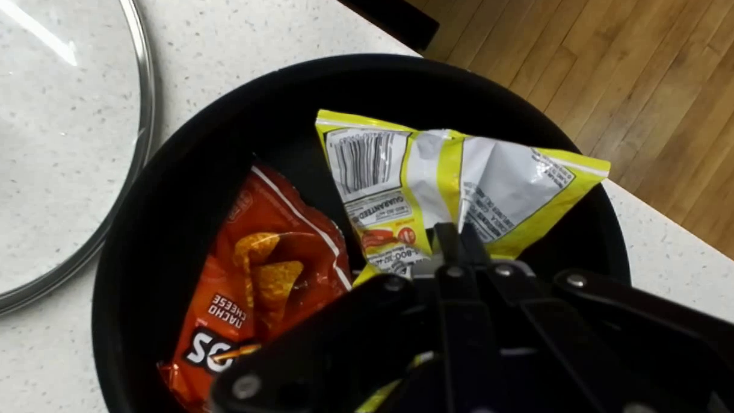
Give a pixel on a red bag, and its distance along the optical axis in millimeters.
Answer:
(260, 286), 231 millimeters

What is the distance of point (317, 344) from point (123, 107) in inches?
8.98

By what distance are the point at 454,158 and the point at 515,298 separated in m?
0.070

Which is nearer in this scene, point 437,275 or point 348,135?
point 437,275

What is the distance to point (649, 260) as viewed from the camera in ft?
0.987

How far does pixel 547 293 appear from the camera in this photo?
0.116 metres

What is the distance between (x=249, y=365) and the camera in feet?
0.293

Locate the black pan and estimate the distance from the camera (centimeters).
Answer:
(402, 79), 21.9 centimeters

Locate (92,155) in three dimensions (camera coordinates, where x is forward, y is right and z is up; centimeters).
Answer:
(26.2, -16.1, 3.0)

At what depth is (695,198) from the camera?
1227mm

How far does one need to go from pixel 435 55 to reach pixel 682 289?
0.937 m

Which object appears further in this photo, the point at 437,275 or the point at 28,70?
the point at 28,70

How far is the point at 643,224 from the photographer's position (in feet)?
0.973

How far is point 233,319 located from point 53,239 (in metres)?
0.127

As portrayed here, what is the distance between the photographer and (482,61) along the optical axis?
1135 millimetres

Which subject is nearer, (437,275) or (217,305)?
(437,275)

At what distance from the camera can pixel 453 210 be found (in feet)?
0.554

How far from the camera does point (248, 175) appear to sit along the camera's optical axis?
0.817ft

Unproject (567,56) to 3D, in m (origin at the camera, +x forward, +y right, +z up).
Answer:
(1.145, 0.528, 0.395)
